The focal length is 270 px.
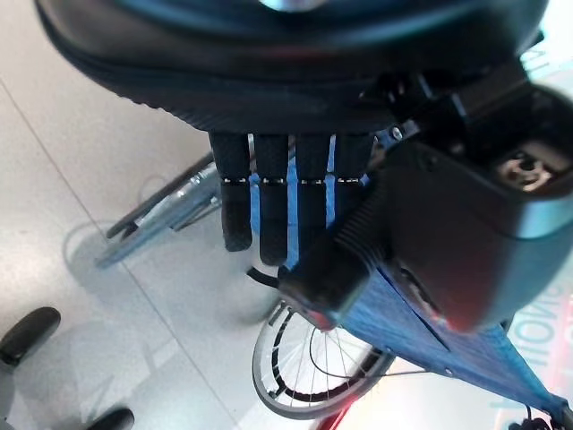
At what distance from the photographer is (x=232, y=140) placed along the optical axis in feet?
0.38

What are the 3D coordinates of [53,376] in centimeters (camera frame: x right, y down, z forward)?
(-52.3, 32.7, 56.7)

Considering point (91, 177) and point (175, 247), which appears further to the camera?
point (175, 247)

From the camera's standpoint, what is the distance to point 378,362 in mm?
574

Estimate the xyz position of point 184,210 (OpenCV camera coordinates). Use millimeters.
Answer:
(-166, -20, 395)

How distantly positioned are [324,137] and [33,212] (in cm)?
73.9

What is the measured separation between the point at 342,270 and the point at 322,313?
0.01 metres

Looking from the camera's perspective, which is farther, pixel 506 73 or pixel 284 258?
pixel 284 258

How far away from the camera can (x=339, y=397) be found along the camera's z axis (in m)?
0.57

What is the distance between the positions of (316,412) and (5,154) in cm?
84.0

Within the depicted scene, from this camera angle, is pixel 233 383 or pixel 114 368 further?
pixel 233 383

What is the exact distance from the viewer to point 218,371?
2.545 feet

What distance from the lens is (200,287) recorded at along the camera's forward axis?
0.77 meters

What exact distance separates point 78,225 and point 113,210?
0.07m

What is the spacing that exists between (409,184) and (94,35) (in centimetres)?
6.8

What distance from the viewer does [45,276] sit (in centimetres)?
57.5

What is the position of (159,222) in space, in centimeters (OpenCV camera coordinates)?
(-20.2, -0.1, 39.4)

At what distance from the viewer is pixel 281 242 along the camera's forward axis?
12.5 cm

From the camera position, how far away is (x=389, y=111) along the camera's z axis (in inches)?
2.45

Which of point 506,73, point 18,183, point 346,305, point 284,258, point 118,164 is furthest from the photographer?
point 118,164

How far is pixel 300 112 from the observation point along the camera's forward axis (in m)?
0.07

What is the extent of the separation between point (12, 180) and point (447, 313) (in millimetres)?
805

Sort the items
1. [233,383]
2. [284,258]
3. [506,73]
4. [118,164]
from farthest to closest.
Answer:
[233,383], [118,164], [284,258], [506,73]
